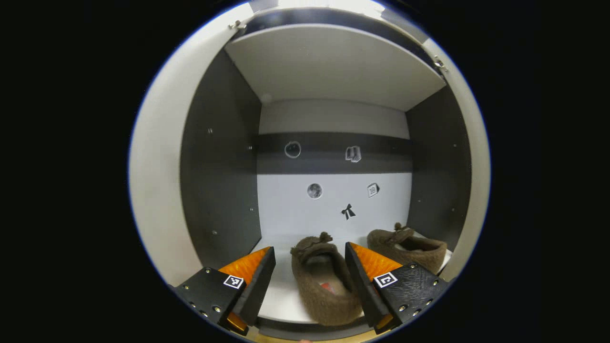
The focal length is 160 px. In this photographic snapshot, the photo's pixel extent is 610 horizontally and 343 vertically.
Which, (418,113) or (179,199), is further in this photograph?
(418,113)

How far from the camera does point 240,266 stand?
0.099 meters

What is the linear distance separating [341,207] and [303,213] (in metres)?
0.100

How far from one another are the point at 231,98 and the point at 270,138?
0.162 meters

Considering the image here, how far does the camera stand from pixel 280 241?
0.356 metres

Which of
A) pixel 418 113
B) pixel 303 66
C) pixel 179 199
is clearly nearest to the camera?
pixel 179 199

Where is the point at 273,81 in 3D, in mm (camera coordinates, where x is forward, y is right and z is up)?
(287, -70, 237)

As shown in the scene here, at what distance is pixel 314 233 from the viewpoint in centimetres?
37.4

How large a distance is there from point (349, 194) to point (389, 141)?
21.7 centimetres

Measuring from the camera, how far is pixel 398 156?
1.298 ft

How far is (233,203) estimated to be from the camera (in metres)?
0.243

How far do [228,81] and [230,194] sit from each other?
22.5 centimetres

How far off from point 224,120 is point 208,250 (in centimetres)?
22.3

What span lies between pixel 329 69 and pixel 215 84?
222mm

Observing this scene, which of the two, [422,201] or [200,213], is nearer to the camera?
[200,213]

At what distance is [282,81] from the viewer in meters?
0.289

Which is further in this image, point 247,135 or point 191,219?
point 247,135

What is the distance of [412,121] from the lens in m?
0.358

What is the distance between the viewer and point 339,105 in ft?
1.236

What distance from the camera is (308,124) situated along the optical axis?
0.368 m

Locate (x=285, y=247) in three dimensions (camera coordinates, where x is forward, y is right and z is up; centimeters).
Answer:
(32.9, -4.6, -21.1)

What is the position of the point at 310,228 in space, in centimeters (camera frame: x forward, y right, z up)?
(37.3, 1.8, -16.8)

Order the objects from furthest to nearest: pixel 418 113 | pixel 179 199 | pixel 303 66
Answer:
pixel 418 113 → pixel 303 66 → pixel 179 199
